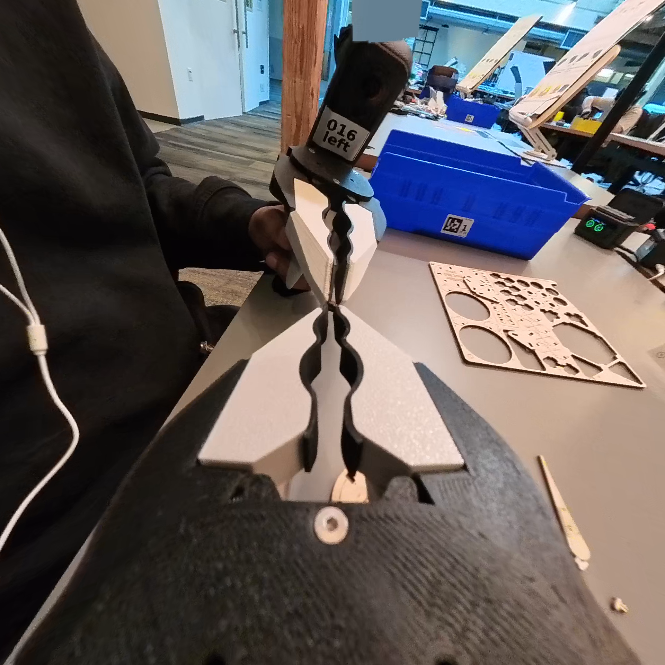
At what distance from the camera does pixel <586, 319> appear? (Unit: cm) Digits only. 33.9
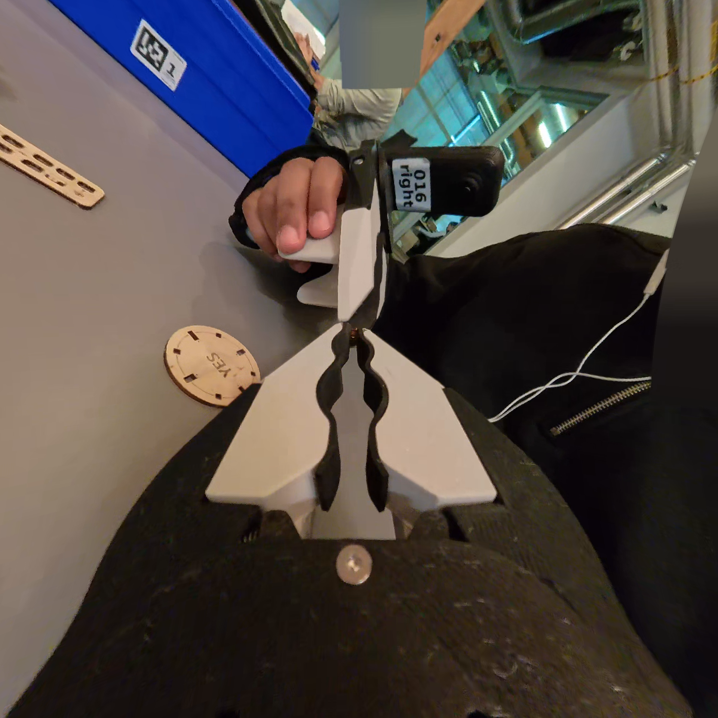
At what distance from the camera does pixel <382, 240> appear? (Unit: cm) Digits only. 21.8
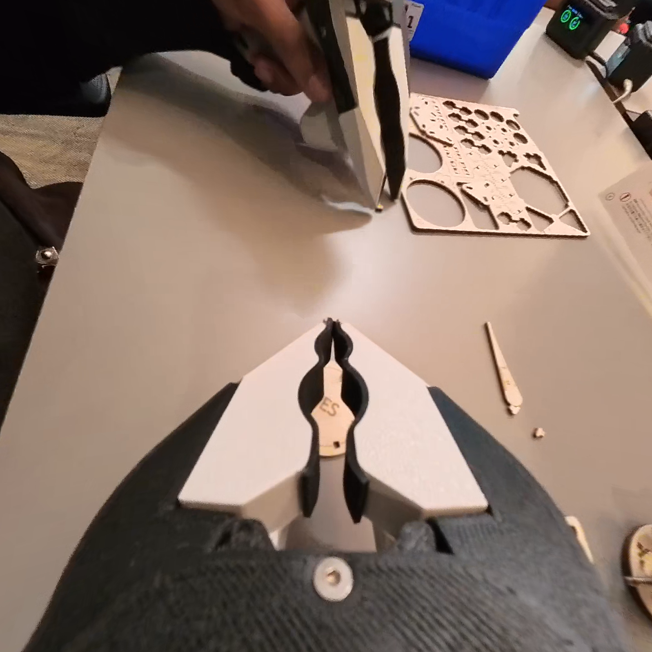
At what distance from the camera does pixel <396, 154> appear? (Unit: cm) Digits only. 25.0
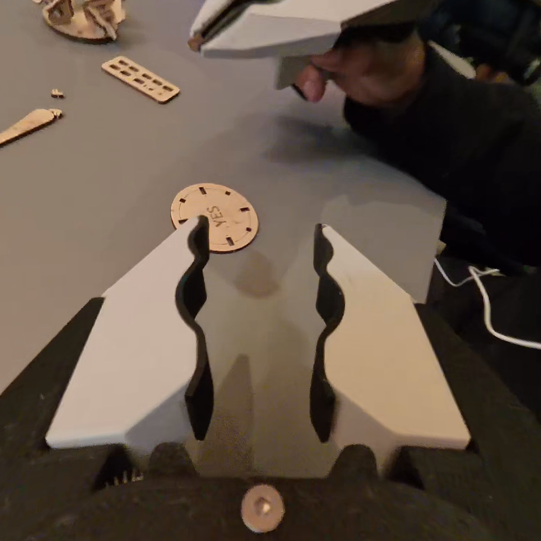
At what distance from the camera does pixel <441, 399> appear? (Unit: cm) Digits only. 7.0
